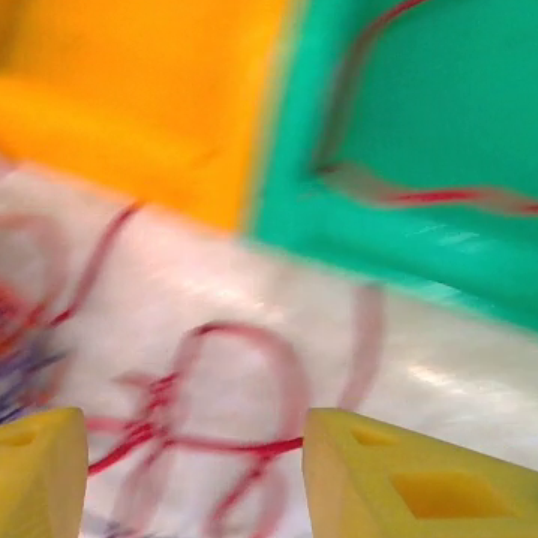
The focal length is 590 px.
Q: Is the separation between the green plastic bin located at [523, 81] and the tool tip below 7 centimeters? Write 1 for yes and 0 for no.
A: 0
